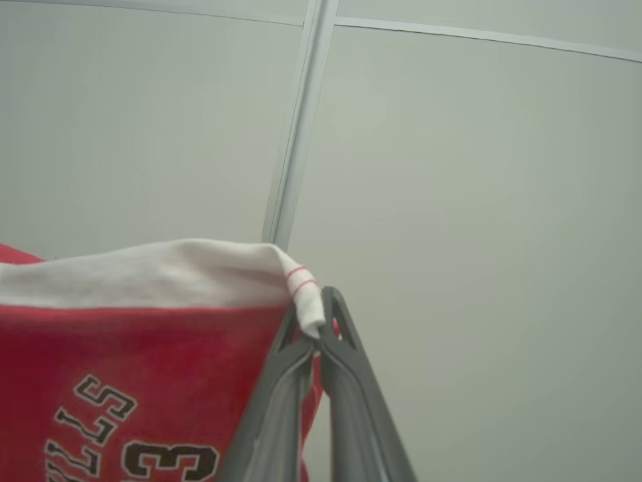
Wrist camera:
Question: How far away from the viewer does the spot at (533, 98) sit? No need to be exact.
Answer: Around 26 inches

Question: Estimate how far the spot at (11, 212) lies from the spot at (414, 236) in the physical scene. No need to be exact.
Answer: Around 38 inches

Question: Distance of the spot at (229, 228) from the lens? No need to be exact.
Answer: Around 29 inches

Question: How far off is the spot at (414, 236) from whoever took this picture? No need to be exact.
Answer: Around 27 inches

